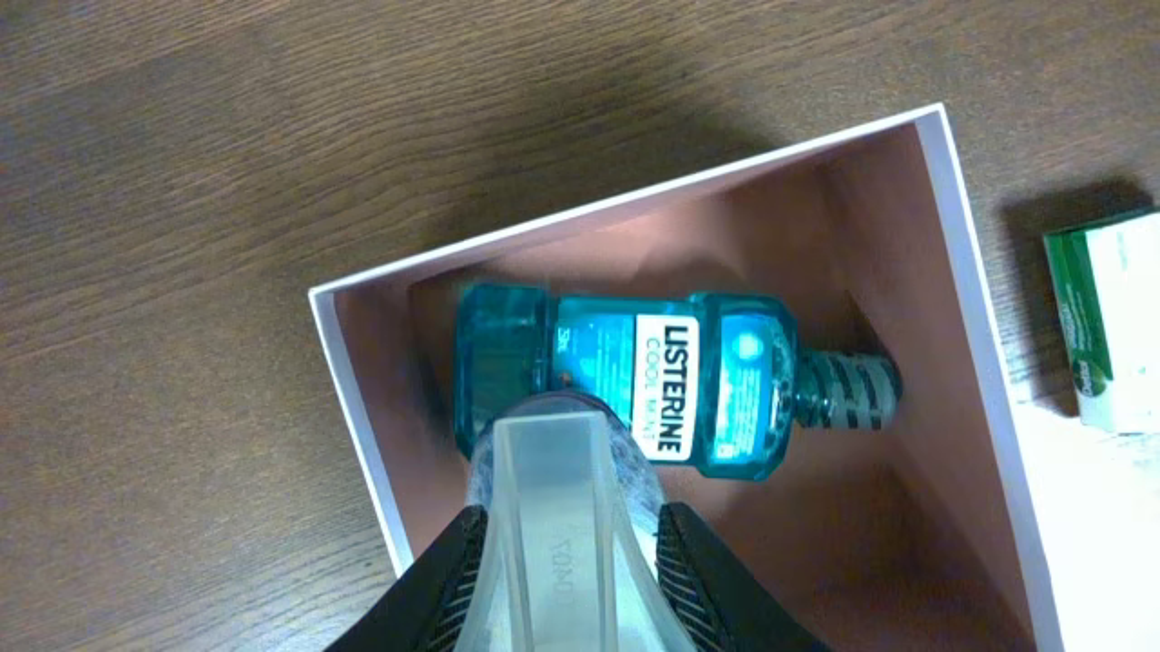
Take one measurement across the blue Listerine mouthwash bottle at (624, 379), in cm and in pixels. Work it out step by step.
Actual span ~ 17.5 cm
Endpoints: (457, 368), (898, 397)
Span in pixels = sqrt((898 - 457)**2 + (397 - 368)**2) = 442 px
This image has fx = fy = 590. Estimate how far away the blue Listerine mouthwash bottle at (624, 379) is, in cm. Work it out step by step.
Depth = focal length * actual span / span in pixels = 590 * 17.5 / 442 = 23.4 cm
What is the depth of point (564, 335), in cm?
23.1
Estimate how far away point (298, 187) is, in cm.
26.3
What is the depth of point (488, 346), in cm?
23.4
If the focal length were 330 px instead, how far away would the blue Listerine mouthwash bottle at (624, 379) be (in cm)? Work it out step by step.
Depth = focal length * actual span / span in pixels = 330 * 17.5 / 442 = 13.1 cm
